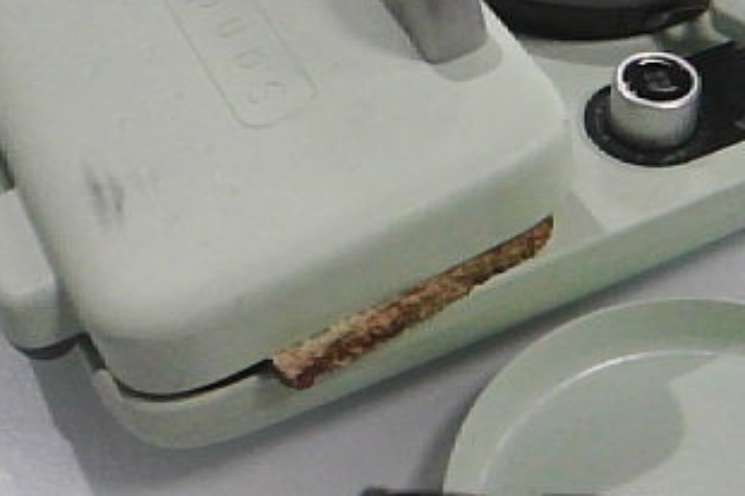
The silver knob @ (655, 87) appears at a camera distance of 17 inches.
